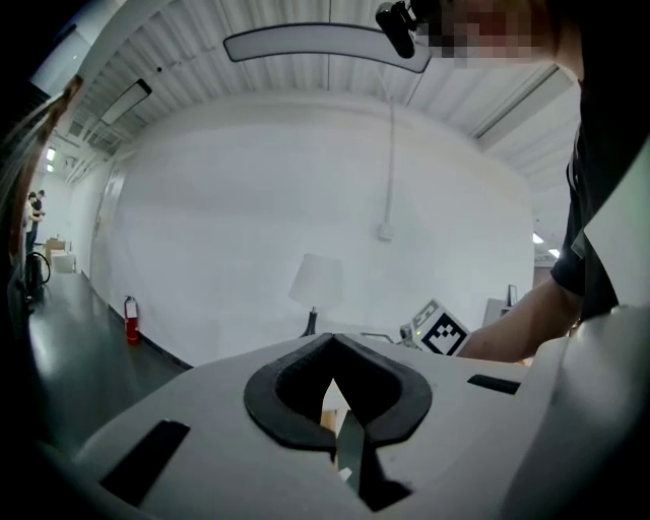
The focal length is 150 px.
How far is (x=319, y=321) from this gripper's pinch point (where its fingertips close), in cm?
82.3

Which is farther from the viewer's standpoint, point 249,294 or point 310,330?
point 249,294

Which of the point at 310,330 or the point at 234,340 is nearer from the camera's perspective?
the point at 310,330

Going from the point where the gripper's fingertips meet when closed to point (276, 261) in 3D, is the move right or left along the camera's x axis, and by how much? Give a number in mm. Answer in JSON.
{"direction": "left", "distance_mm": 314}

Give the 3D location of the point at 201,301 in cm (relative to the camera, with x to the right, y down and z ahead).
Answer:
(-86.9, 29.3, 85.7)

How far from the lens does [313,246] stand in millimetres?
886

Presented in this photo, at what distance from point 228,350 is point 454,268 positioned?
165.7cm

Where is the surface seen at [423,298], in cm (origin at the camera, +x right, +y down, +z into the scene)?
(60.5, 25.6, 88.3)

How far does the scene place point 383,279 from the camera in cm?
88.4

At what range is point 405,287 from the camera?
88.4 cm

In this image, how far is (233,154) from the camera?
0.906 metres

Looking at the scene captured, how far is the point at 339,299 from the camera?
1.820 feet

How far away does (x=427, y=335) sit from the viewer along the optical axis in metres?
0.172

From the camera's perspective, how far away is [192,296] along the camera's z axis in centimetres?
85.7

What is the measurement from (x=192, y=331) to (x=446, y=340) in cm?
140.8

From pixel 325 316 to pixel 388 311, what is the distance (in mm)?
383

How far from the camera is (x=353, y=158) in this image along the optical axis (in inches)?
35.95

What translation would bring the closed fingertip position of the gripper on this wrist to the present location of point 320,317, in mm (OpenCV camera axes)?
(-57, 294, 758)

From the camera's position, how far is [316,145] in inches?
36.00

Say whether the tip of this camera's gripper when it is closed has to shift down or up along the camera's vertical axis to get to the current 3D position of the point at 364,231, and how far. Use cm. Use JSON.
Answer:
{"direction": "up", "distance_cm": 21.6}

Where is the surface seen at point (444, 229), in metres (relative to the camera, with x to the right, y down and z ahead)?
(0.794, -0.202, 0.904)

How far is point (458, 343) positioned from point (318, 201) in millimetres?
905

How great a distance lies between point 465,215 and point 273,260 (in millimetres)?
1397

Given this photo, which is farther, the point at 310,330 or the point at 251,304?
the point at 251,304

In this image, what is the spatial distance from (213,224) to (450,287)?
1665mm
